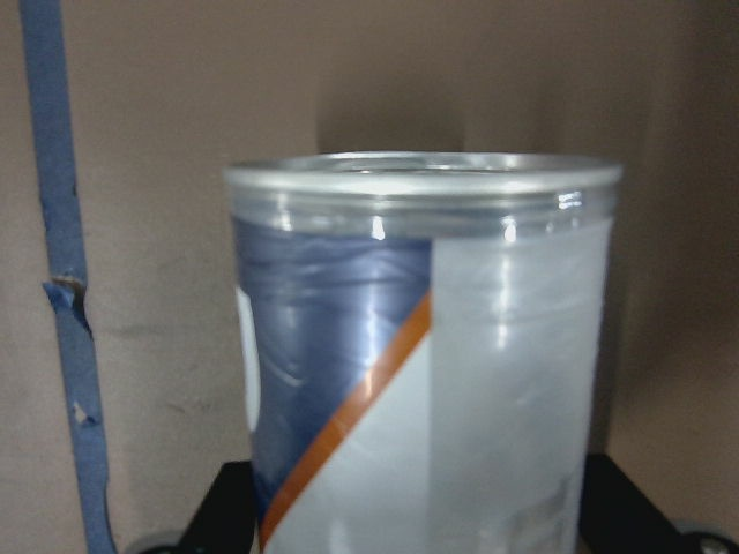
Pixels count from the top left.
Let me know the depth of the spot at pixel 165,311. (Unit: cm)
15.4 centimetres

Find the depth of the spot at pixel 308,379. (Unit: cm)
11.9 centimetres

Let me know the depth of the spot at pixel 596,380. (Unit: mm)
166 millimetres

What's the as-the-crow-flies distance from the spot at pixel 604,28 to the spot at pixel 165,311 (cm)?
14.3 centimetres

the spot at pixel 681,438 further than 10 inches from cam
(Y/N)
N

